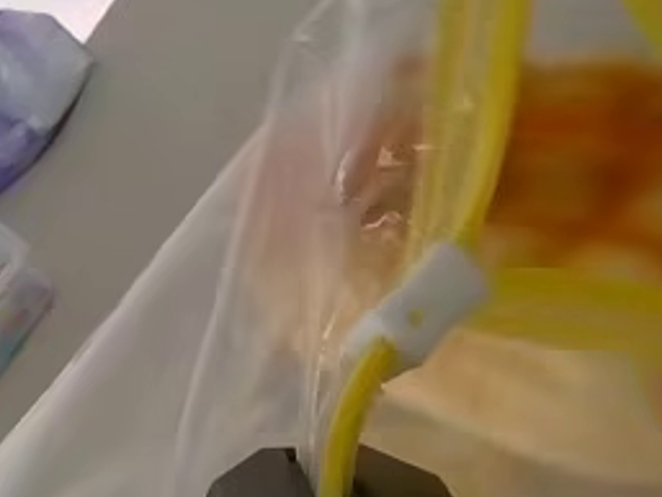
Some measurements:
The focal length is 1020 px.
Operator: Could you estimate how far the spot at pixel (647, 472) is from the camera?
1) 0.092 metres
2) 0.056 metres
3) 0.153 metres
4) 0.033 metres
Robot: 3) 0.153 metres
Operator: depth of the spot at pixel (9, 403)
1) 0.800 metres
2) 0.551 metres
3) 0.262 metres
4) 0.380 metres
Robot: 4) 0.380 metres
Operator: What distance separates the spot at pixel (436, 32) from the spot at pixel (9, 403)?
1) 0.463 metres
2) 0.203 metres
3) 0.307 metres
4) 0.698 metres
Robot: 3) 0.307 metres
Operator: The spot at pixel (24, 258) is how far from the camera?
1) 1.030 metres
2) 0.412 metres
3) 1.630 metres
4) 0.651 metres
Robot: 2) 0.412 metres
